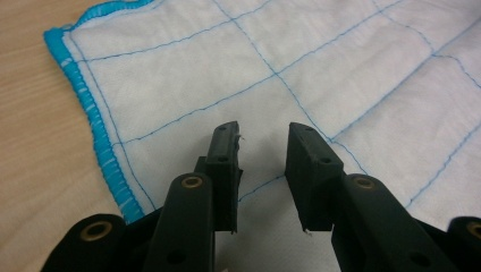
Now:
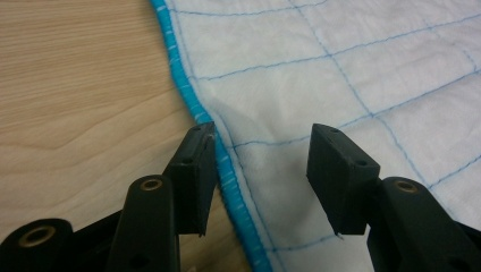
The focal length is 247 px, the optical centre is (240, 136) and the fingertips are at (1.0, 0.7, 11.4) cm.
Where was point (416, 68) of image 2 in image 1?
[373, 68]
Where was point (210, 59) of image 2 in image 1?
[137, 113]
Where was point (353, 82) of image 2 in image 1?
[305, 103]
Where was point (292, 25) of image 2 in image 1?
[229, 45]
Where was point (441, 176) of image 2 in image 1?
[412, 195]
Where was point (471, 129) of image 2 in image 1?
[436, 131]
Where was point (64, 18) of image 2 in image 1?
out of view
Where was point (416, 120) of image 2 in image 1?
[378, 135]
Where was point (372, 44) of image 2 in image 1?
[321, 49]
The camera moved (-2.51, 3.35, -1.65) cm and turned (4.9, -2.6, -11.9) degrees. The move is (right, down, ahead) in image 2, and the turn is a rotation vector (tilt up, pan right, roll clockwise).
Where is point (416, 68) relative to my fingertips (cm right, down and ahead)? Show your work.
Match in image 1: (373, 68)
Lens distortion: small
Without the rotation = (373, 68) rotated by (-4.9, 2.6, 11.9) degrees = (395, 119)
Disparity in y = 119 − 68 = 51 px
Pixels from centre = 119 − 136 = -17 px
Depth = (focal length × move down − pixels from centre × move ahead) ÷ disparity = (247 × 3.35 − (-17) × (-1.65)) ÷ 51 = (827.45 − 28.05) ÷ 51 = 799.4 ÷ 51 = 15.7 cm
Right of the camera = (x − centre x) × depth ÷ focal length = (416 − 240) × 15.7 ÷ 247 = 11.2 cm
Down from the camera = (y − centre y) × depth ÷ focal length = (68 − 136) × 15.7 ÷ 247 = -4.3 cm
From the fingertips = (right, down, depth) − fingertips = (11.2, -4.3, 15.7) − (1.0, 0.7, 11.4) = (10.2, -5.0, 4.3) cm
Is that point where the fingertips would close? no
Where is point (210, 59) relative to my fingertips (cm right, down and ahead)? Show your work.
Match in image 1: (137, 113)
Lens distortion: small
Without the rotation = (137, 113) rotated by (-4.9, 2.6, 11.9) degrees = (155, 115)
Disparity in y = 115 − 59 = 56 px
Pixels from centre = 115 − 136 = -21 px
Depth = (focal length × move down − pixels from centre × move ahead) ÷ disparity = (247 × 3.35 − (-21) × (-1.65)) ÷ 56 = (827.45 − 34.65) ÷ 56 = 792.8 ÷ 56 = 14.2 cm
Right of the camera = (x − centre x) × depth ÷ focal length = (210 − 240) × 14.2 ÷ 247 = -1.7 cm
Down from the camera = (y − centre y) × depth ÷ focal length = (59 − 136) × 14.2 ÷ 247 = -4.4 cm
From the fingertips = (right, down, depth) − fingertips = (-1.7, -4.4, 14.2) − (1.0, 0.7, 11.4) = (-2.7, -5.1, 2.8) cm
Is that point where the fingertips would close? no
